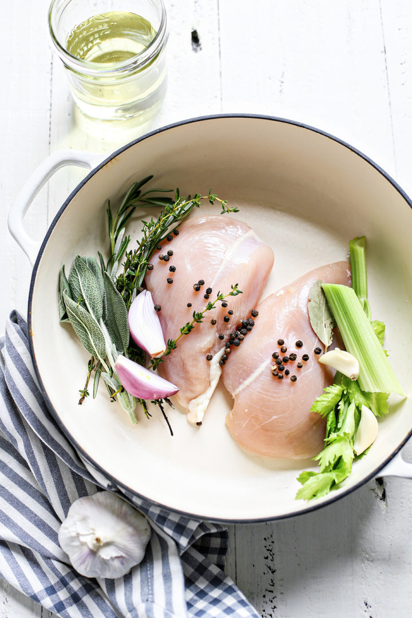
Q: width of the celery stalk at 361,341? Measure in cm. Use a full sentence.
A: Measured across, the celery stalk at 361,341 comes to 2.3cm.
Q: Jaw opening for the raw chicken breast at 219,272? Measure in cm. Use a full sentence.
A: The true width of the raw chicken breast at 219,272 is 8.2cm.
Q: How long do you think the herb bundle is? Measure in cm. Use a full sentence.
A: In the real world, the longest dimension of the herb bundle is about 17.5cm.
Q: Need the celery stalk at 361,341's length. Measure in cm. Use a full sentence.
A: A ruler laid along the celery stalk at 361,341 would read about 9.1cm.
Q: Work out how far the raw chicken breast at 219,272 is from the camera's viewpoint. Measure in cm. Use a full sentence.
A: The z-distance from the camera to the raw chicken breast at 219,272 is 62.3cm.
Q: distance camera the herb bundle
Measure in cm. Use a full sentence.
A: Relative to the camera, the herb bundle sits at a depth of 60.5cm.
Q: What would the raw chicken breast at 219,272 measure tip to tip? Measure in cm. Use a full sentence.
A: The true length of the raw chicken breast at 219,272, not its pixel size, is 15.7cm.
